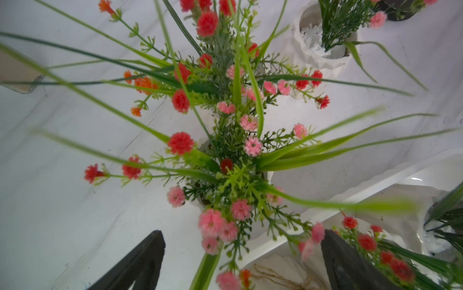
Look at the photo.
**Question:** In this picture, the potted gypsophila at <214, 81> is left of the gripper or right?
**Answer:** left

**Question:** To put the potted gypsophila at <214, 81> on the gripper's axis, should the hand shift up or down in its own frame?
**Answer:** up

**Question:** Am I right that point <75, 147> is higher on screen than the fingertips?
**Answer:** yes

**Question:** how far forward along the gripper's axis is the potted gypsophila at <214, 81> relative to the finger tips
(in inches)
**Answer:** 1.6

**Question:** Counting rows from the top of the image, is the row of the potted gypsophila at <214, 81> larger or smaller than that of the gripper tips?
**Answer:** smaller

